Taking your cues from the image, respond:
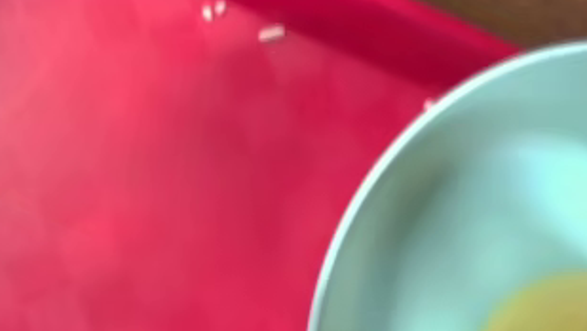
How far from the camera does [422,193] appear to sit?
144mm

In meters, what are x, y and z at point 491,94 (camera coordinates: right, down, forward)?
(0.044, -0.016, 0.133)

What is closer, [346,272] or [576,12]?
[346,272]

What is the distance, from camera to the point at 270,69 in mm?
152

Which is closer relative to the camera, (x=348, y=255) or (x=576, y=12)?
(x=348, y=255)

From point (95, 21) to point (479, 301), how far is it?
0.114 meters

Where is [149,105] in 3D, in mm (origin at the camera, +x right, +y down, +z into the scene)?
(-34, -14, 149)

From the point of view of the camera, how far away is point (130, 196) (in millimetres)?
147

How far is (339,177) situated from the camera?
0.152m

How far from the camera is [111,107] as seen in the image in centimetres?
14.8

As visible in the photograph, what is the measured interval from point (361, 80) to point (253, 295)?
59 mm

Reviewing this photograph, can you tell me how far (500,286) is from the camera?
0.149 m

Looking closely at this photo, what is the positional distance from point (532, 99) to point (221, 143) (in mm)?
73

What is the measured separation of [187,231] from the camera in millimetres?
148

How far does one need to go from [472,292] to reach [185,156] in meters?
0.077

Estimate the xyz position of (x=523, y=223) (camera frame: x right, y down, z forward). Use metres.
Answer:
(0.057, 0.014, 0.150)

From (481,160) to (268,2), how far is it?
0.064 m

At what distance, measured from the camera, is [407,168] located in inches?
5.53

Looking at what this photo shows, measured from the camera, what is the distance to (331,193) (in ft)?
0.497

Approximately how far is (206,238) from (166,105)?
0.033m
